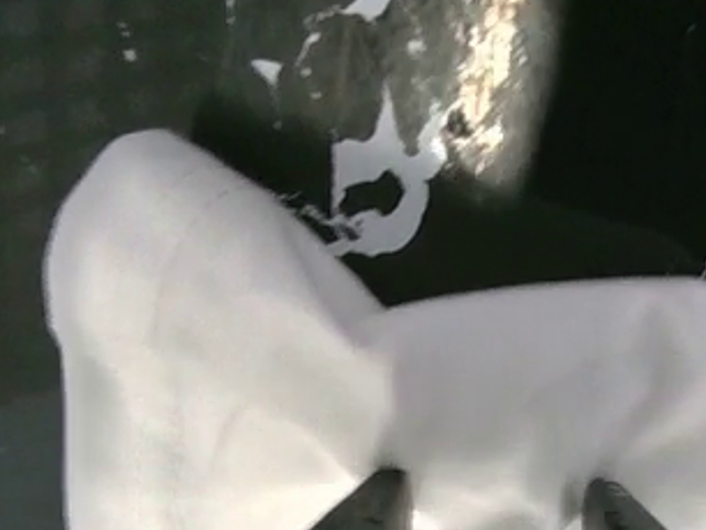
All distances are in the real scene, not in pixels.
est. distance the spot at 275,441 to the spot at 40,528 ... 8.4 cm
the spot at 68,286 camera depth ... 15.2 cm
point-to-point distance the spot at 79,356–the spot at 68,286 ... 1.3 cm
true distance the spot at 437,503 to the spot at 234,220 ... 5.5 cm
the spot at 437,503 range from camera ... 14.4 cm
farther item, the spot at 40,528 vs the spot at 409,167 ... The spot at 40,528
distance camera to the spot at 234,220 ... 14.0 cm
